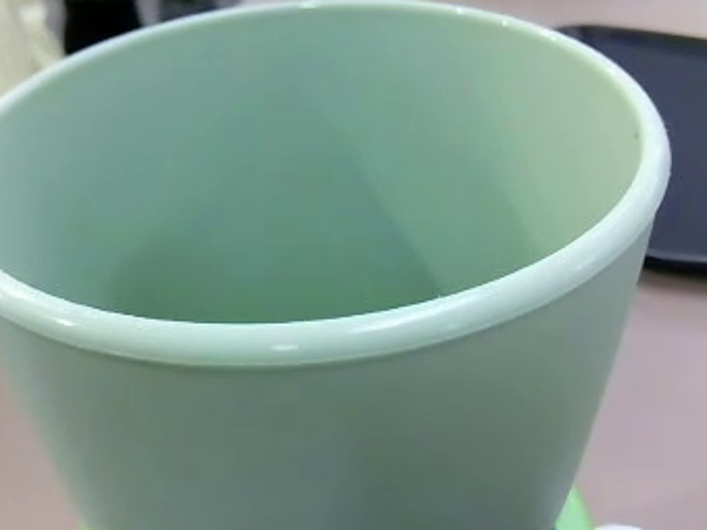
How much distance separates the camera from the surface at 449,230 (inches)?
About 4.9 inches.
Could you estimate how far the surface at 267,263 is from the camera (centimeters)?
About 13.4 centimeters.
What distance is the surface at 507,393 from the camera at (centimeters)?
About 6.5 centimeters.
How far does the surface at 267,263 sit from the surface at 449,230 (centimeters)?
About 3.3 centimeters.
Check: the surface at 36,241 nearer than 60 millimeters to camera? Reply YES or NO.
NO.
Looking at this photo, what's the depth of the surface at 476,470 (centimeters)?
About 7.0 centimeters.
